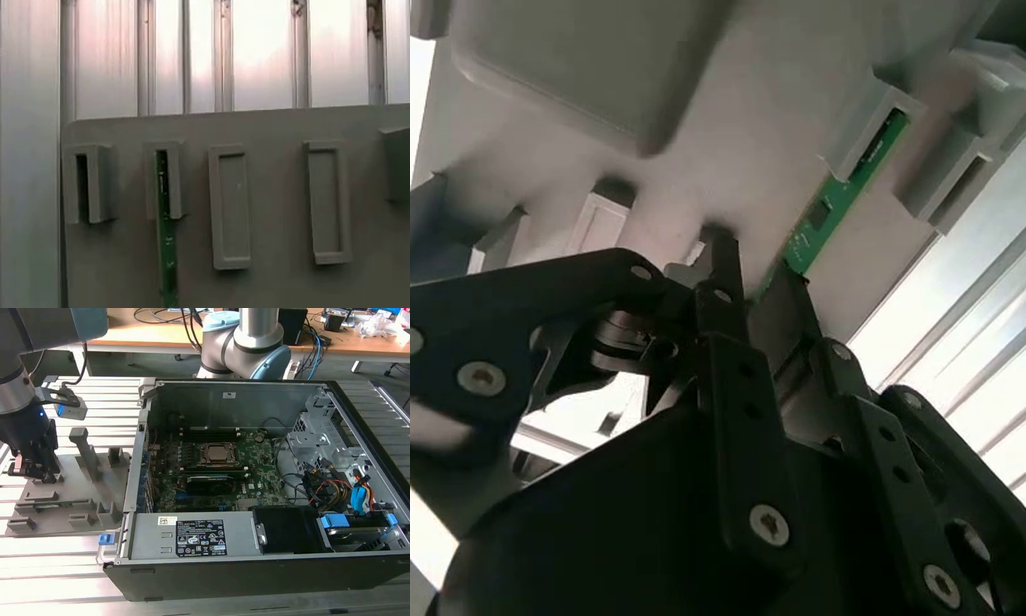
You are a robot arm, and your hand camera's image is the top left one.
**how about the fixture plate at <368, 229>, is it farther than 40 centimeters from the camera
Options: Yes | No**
No

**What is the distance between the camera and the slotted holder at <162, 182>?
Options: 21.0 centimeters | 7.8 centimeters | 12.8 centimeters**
21.0 centimeters

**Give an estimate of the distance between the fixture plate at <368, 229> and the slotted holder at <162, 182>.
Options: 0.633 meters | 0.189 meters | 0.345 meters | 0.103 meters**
0.103 meters

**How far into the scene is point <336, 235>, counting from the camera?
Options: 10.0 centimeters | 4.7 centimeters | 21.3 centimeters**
21.3 centimeters

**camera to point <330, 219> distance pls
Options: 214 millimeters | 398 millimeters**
214 millimeters

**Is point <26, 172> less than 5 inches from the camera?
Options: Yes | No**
No

